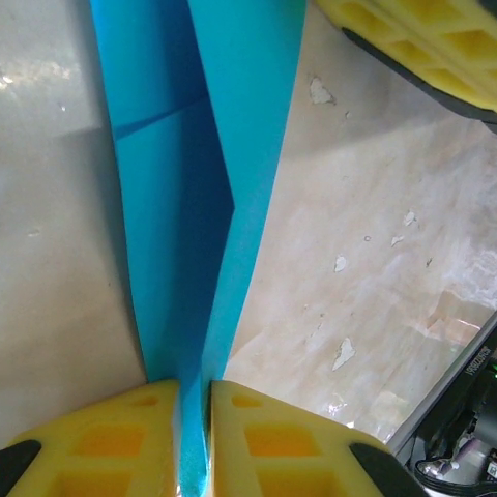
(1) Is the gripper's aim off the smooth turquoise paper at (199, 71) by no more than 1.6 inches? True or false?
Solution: false
